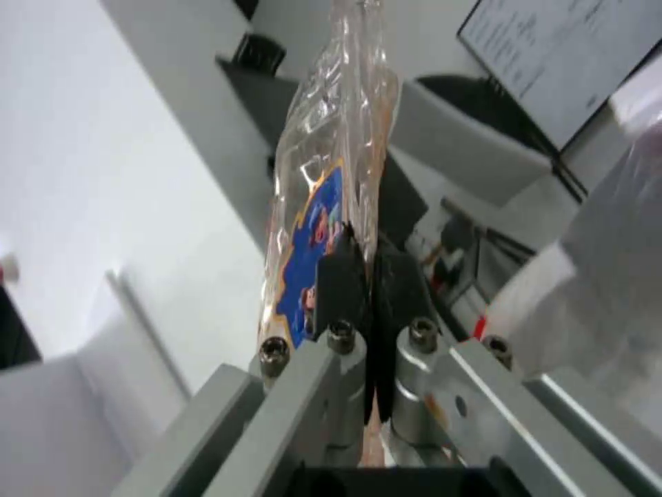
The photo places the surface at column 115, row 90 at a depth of 116.7 centimeters.
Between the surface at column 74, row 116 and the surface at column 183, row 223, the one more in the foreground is the surface at column 183, row 223.
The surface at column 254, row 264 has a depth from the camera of 96.5 centimeters.
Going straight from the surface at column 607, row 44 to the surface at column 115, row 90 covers 285.2 centimeters.
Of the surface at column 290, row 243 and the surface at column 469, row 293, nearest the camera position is the surface at column 290, row 243.
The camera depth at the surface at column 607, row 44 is 220.1 centimeters.
